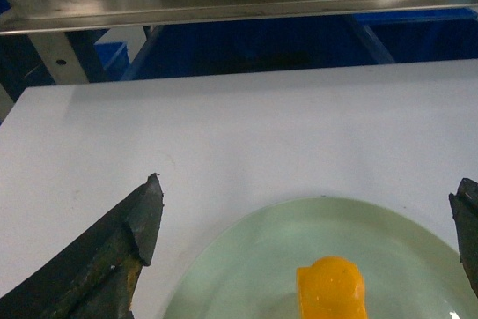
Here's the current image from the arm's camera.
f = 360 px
What planar move lines the claw up with the green plate at (x=241, y=280), no forward motion? A rough figure will do. Answer: left by 0.03 meters, down by 0.11 meters
how far do I still have to push forward to be even with the green plate at (x=241, y=280)
A rough figure will do. Answer: 0.05 meters
